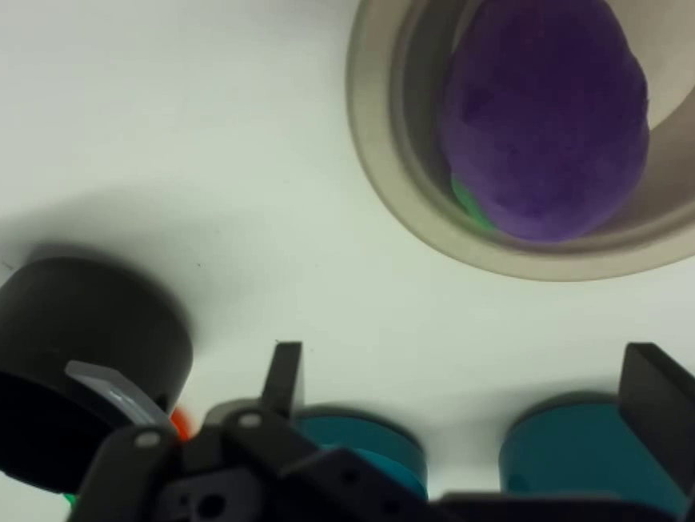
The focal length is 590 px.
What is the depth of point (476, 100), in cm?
17.2
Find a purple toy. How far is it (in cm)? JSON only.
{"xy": [545, 130], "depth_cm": 16.6}
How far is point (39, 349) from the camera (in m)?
0.260
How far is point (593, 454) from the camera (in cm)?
32.1
